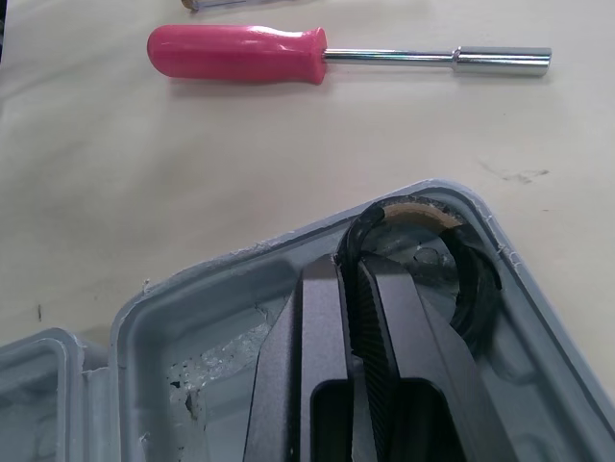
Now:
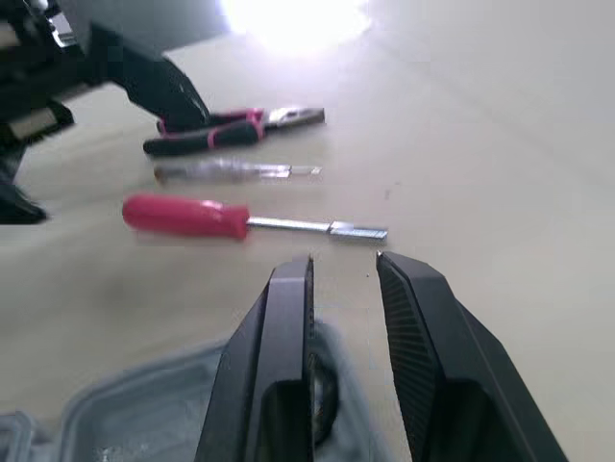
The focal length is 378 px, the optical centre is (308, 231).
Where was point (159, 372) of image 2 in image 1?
[230, 274]
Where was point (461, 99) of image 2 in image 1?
out of view
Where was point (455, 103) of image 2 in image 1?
out of view
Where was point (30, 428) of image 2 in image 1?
[77, 349]
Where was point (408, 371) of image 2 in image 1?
on the gripper
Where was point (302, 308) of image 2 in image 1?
on the gripper
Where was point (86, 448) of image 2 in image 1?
[150, 367]
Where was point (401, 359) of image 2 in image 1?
on the gripper
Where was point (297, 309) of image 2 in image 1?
on the gripper
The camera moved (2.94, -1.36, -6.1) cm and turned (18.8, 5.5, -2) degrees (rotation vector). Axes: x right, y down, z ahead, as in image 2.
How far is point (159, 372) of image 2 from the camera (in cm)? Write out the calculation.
Same point in image 1: (230, 274)
Lens distortion: small
With the camera's turn undone = (230, 274) rotated by (-18.8, -5.5, 2) degrees = (177, 409)
Disparity in y = 409 - 372 = 37 px
Pixels from centre = 409 - 231 = 178 px
Depth = (focal length · move down - pixels from centre · move ahead) / disparity = (378 · (-1.36) - 178 · (-6.1)) / 37 = (-514.08 - (-1085.8)) / 37 = 571.72 / 37 = 15.5 cm
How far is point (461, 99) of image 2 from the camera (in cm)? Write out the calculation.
Same point in image 1: out of view, so can't triangulate
Depth ≈ 31.4 cm
